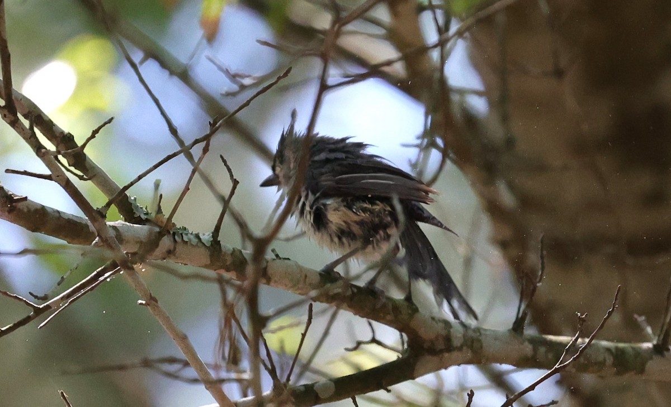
[request] I'm about to grab the bird located at <362, 207>. How wide is it in cm? A rough figure will do.
[reply] 7cm.
[request] How far does the camera sit from the bird located at <362, 207> in cm? A rough figure will do.
[reply] 53cm.
